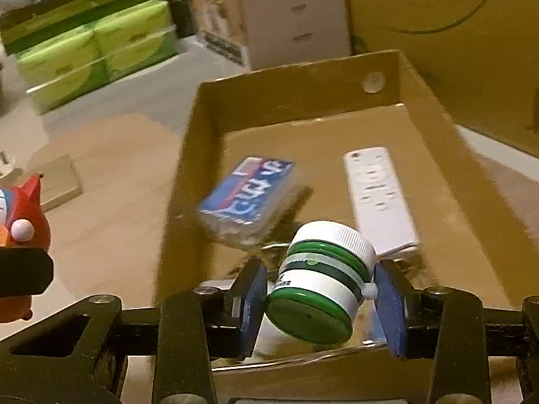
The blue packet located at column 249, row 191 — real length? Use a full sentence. The longest measurement of the blue packet located at column 249, row 191 is around 8.5 centimeters.
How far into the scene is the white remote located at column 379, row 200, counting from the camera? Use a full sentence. The white remote located at column 379, row 200 sits 35.4 centimeters from the camera.
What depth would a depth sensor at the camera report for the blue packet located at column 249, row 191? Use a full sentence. The blue packet located at column 249, row 191 sits 36.0 centimeters from the camera.
